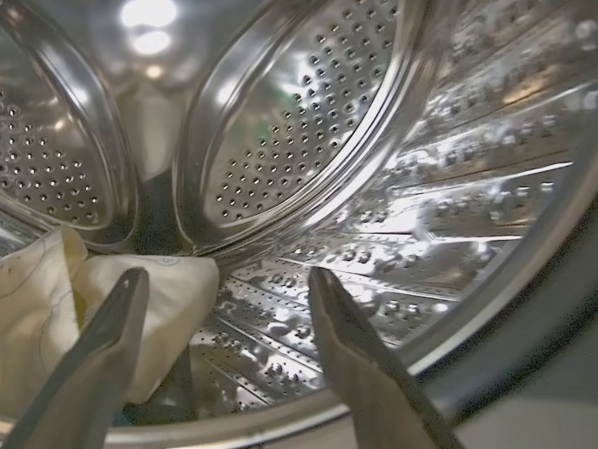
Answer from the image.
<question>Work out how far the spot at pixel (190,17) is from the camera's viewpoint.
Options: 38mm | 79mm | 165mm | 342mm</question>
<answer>342mm</answer>
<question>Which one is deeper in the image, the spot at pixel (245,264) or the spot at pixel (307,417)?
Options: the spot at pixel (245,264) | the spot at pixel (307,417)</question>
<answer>the spot at pixel (245,264)</answer>
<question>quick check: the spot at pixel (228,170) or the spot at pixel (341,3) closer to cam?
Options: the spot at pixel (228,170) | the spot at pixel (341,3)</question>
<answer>the spot at pixel (341,3)</answer>
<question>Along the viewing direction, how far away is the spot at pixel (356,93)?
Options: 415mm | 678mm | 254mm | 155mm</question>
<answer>415mm</answer>
